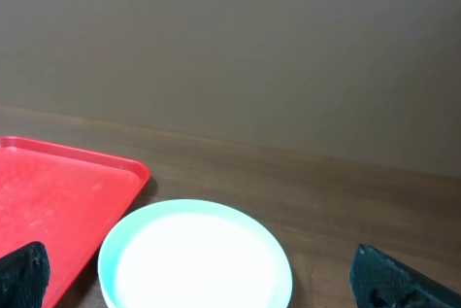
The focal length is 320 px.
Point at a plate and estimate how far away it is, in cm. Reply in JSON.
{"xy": [193, 263], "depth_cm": 32.7}
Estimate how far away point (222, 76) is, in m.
0.581
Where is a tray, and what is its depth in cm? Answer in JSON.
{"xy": [18, 191], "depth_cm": 41.9}
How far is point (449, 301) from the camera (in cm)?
6.1
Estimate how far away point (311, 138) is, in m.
0.596
